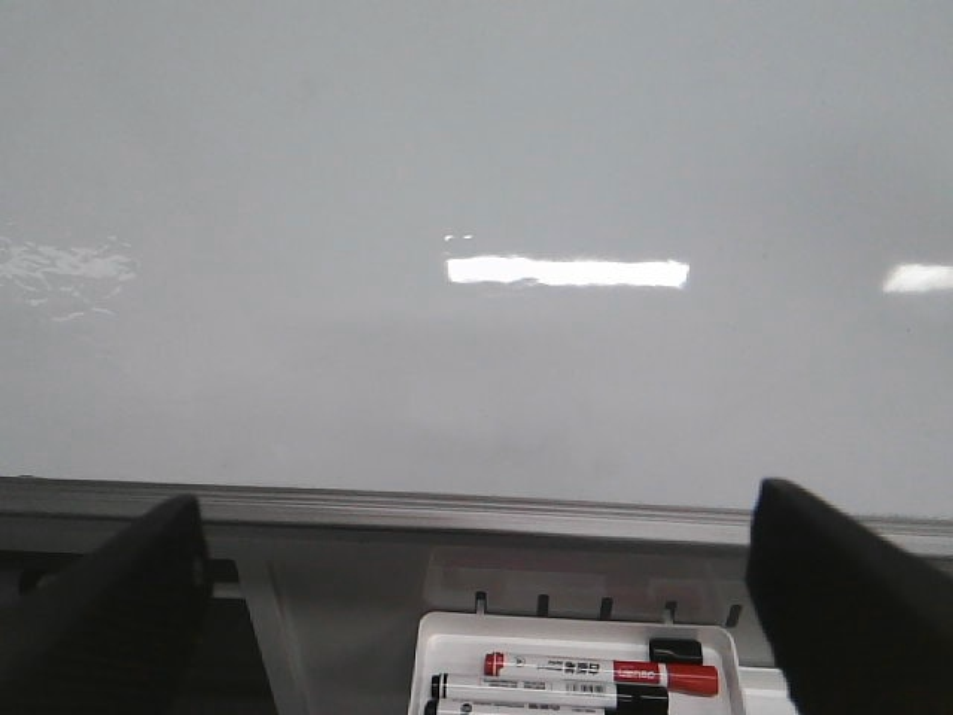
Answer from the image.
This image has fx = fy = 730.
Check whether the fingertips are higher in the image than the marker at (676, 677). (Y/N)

Y.

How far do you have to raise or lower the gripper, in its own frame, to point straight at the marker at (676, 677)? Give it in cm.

Shift 28.1 centimeters down.

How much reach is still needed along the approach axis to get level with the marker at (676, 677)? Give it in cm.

Looks like 25.0 centimeters.

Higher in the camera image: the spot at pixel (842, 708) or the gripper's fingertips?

In the camera image, the gripper's fingertips appear higher than the spot at pixel (842, 708).

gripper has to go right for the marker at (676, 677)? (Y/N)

Y

